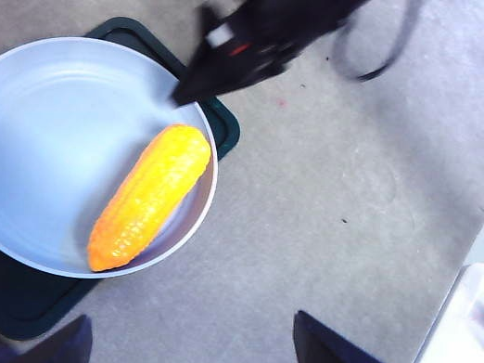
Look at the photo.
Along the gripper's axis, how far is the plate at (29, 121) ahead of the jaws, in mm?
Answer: 249 millimeters
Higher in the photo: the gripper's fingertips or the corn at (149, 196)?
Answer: the corn at (149, 196)
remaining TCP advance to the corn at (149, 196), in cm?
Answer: 19.2 centimeters
